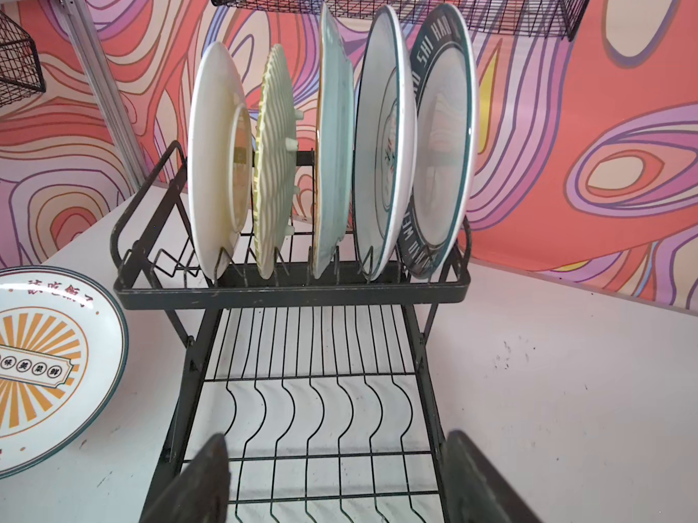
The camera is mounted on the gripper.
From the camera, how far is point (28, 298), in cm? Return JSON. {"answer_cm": 37.9}
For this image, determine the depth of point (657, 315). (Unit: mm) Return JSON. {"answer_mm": 565}
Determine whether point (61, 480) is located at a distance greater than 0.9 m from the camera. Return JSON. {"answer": false}
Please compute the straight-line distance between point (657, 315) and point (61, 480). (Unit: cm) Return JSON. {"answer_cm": 83.6}
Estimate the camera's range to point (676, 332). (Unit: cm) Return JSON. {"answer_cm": 54.3}
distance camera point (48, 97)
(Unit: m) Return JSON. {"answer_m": 0.614}
